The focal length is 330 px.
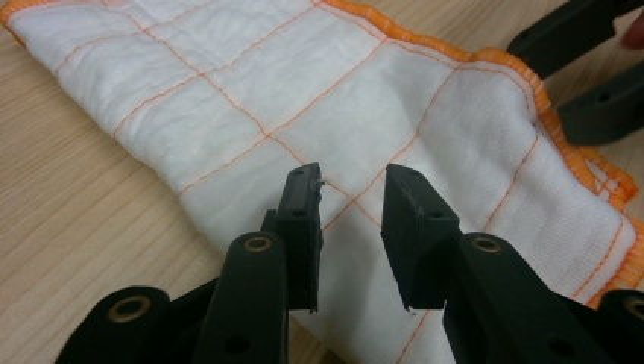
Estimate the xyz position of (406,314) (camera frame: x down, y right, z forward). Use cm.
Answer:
(4.1, 2.6, 10.2)

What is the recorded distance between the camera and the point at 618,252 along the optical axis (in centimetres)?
11.9

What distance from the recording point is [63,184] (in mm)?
131

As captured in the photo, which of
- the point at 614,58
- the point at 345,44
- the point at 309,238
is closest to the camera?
the point at 309,238

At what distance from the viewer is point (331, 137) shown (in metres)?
0.138

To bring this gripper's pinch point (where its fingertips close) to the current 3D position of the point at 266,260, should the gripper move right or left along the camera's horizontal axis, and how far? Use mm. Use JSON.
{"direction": "left", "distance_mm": 20}

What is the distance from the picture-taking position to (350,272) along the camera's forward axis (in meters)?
0.108

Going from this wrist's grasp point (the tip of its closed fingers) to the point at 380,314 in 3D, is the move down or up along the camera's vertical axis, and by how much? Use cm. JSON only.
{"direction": "down", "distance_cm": 3.5}

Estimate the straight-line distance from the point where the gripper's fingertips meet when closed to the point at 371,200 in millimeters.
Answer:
18

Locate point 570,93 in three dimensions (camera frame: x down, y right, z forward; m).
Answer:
(-0.047, 0.131, 0.173)

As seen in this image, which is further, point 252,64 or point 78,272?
point 252,64

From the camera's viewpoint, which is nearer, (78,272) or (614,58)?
(78,272)

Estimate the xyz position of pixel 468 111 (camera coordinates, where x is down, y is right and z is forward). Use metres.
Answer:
(-0.031, 0.064, 0.143)

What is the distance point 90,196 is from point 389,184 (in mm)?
116

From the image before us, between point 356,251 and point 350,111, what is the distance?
0.205ft

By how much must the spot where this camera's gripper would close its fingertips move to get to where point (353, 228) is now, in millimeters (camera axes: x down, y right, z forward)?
(9, 2, 8)

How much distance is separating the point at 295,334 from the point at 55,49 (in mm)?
151

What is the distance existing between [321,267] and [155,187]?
75mm

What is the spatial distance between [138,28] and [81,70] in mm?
38

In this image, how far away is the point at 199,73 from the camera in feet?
0.470

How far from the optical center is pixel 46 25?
142mm

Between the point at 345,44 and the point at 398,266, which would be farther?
the point at 345,44

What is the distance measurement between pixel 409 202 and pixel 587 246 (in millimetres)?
90

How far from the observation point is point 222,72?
0.481 ft

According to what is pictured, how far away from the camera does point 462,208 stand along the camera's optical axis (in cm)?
13.0

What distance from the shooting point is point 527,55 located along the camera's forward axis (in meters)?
0.143

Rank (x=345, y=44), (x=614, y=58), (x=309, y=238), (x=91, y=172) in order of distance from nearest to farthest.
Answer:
(x=309, y=238) → (x=91, y=172) → (x=345, y=44) → (x=614, y=58)
